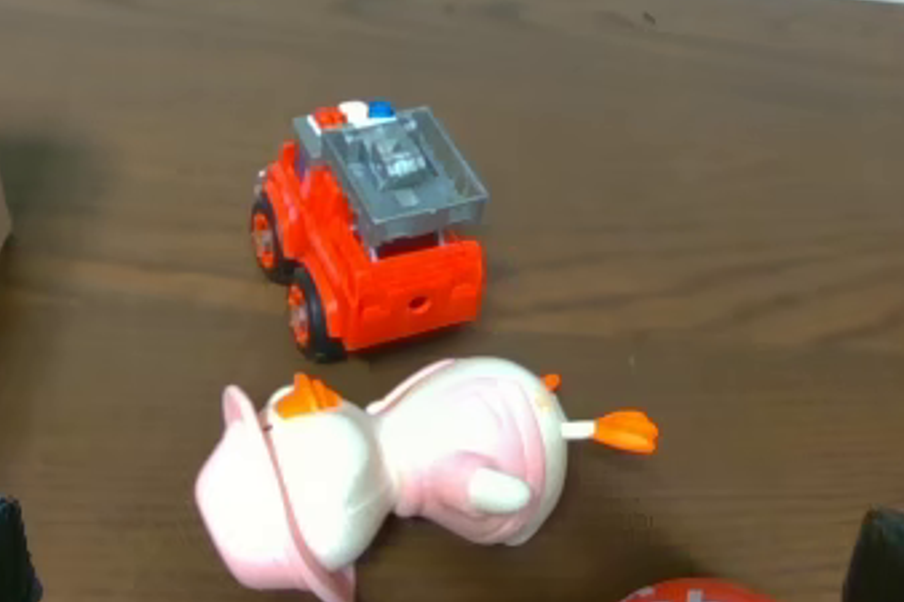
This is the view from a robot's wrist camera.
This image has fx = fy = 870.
<question>Depth of the red fire truck toy from the viewer?
Options: 12.1 centimetres | 2.5 centimetres | 5.5 centimetres | 26.7 centimetres</question>
<answer>26.7 centimetres</answer>
<question>How far left/right must the TCP travel to sit in line with the red fire truck toy?</question>
<answer>1.8 centimetres to the left</answer>
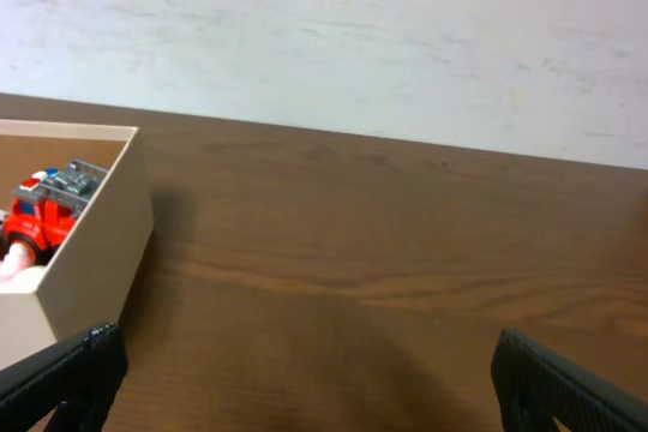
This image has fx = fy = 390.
<question>Depth of the red fire truck toy from the viewer?
Options: 28.1 centimetres | 53.6 centimetres</question>
<answer>28.1 centimetres</answer>
<question>How far left/right must the TCP travel to sit in line with the red fire truck toy?
Options: 18.4 centimetres to the left | 18.4 centimetres to the right</question>
<answer>18.4 centimetres to the left</answer>
